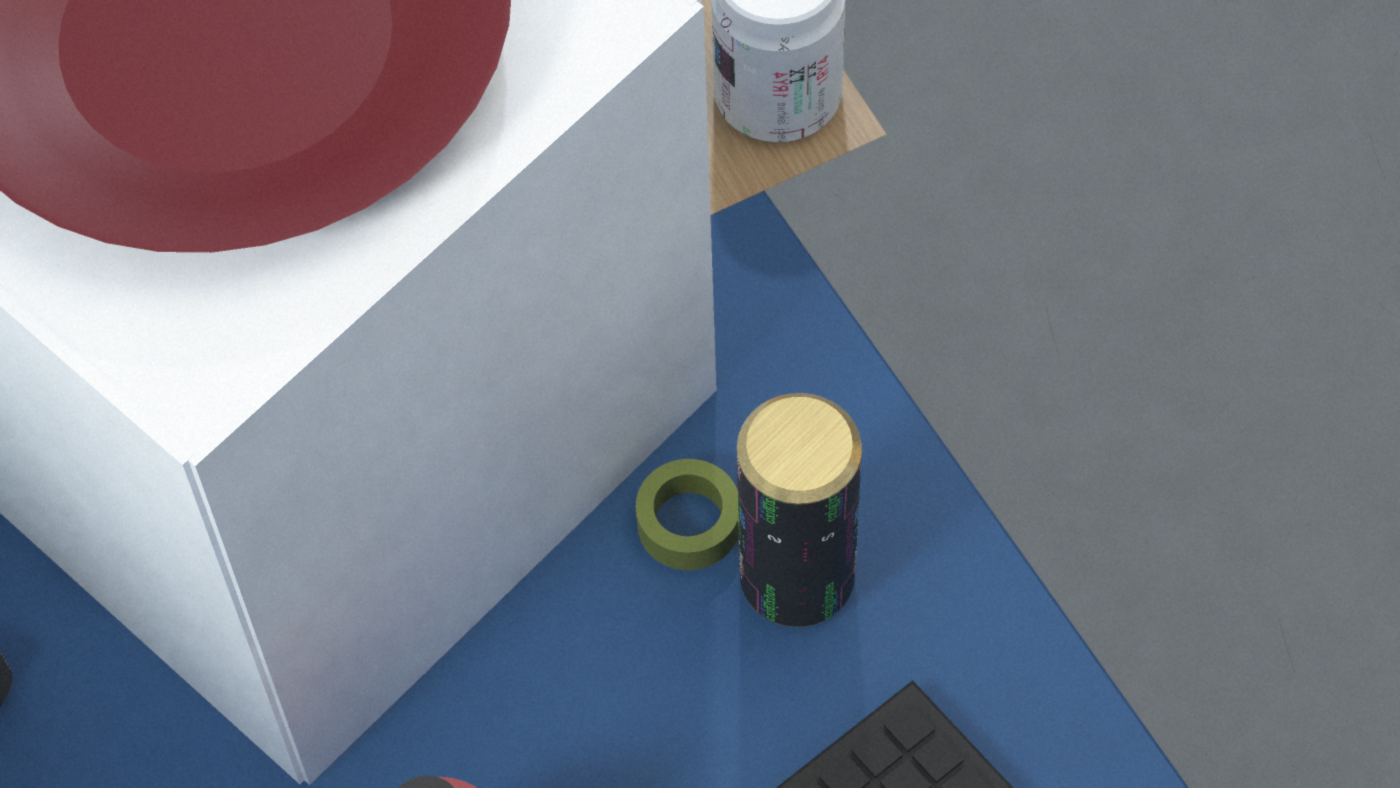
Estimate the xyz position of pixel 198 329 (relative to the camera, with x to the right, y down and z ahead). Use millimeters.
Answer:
(-184, -24, 1127)

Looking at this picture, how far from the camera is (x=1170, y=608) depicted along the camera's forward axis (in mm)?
2232

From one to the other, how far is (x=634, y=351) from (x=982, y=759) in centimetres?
23.7

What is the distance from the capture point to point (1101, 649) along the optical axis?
2218 mm

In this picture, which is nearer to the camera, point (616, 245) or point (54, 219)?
point (54, 219)

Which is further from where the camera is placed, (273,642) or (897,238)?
(897,238)

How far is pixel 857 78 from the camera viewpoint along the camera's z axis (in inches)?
96.94

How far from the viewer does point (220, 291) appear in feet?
3.72

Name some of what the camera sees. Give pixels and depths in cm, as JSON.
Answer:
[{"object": "can", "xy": [798, 508], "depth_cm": 129.4}]

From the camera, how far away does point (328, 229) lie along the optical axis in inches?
45.16

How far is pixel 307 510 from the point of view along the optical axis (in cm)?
119.5

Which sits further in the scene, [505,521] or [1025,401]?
[1025,401]

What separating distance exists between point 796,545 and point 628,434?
12.3cm

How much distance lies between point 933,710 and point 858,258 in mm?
1043

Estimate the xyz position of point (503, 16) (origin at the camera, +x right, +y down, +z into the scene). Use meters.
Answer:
(-0.074, -0.143, 1.162)

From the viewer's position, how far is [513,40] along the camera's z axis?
1187 mm

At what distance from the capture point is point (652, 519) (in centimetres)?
141.1

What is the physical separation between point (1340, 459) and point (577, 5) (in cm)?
123.0
